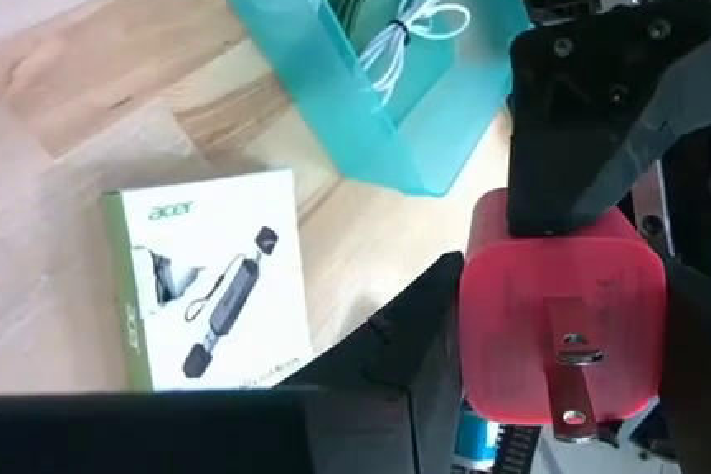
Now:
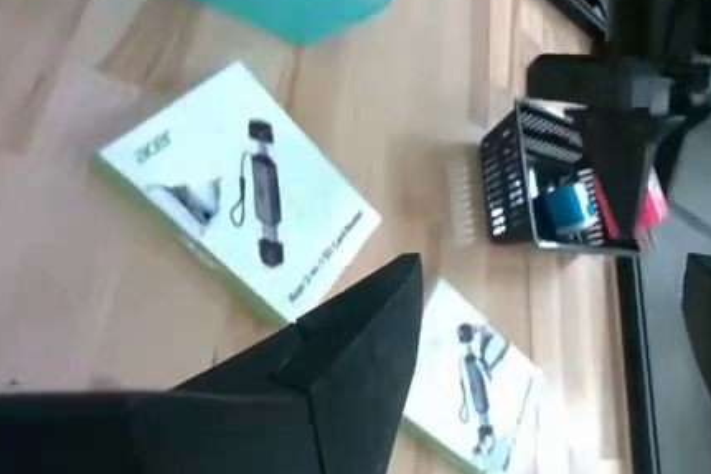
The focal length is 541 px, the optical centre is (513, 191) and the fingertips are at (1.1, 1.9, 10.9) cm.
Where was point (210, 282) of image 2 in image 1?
[120, 360]
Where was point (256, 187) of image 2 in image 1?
[228, 290]
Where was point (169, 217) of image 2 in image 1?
[134, 280]
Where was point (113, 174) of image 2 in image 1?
[117, 216]
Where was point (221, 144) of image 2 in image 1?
[226, 236]
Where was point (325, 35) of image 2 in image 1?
[369, 181]
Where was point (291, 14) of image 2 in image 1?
[356, 147]
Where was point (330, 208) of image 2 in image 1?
[276, 343]
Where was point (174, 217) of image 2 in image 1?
[138, 282]
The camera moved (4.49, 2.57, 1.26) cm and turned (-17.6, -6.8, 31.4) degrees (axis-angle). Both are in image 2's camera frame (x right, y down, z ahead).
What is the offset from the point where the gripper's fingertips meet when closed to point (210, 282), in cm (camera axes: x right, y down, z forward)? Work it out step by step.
Match in image 1: (120, 360)
Lens distortion: small
Without the rotation = (120, 360) rotated by (17.6, 6.8, -31.4) degrees = (318, 327)
Disparity in x = 318 - 210 = 108 px
Pixels from centre = 318 - 513 = -195 px
Depth = (focal length × move right - pixels from centre × move ahead) / disparity = (541 × 4.49 - (-195) × 1.26) / 108 = (2429.09 - (-245.7)) / 108 = 2674.79 / 108 = 24.8 cm
Right of the camera ≈ -14.1 cm
Down from the camera ≈ 4.2 cm
From the fingertips = (right, down, depth) - fingertips = (-14.1, 4.2, 24.8) - (1.1, 1.9, 10.9) = (-15.2, 2.3, 13.9) cm
Between the fingers? no
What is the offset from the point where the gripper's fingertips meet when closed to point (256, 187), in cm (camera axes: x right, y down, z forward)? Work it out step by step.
Match in image 1: (228, 290)
Lens distortion: small
Without the rotation = (228, 290) rotated by (17.6, 6.8, -31.4) degrees = (355, 236)
Disparity in x = 355 - 256 = 99 px
Pixels from centre = 355 - 513 = -158 px
Depth = (focal length × move right - pixels from centre × move ahead) / disparity = (541 × 4.49 - (-158) × 1.26) / 99 = (2429.09 - (-199.08)) / 99 = 2628.17 / 99 = 26.5 cm
Right of the camera = (x - centre x) × depth / focal length = (256 - 513) × 26.5 / 541 = -12.6 cm
Down from the camera = (y - centre y) × depth / focal length = (187 - 191) × 26.5 / 541 = -0.2 cm
From the fingertips = (right, down, depth) - fingertips = (-12.6, -0.2, 26.5) - (1.1, 1.9, 10.9) = (-13.7, -2.1, 15.6) cm
Between the fingers? no
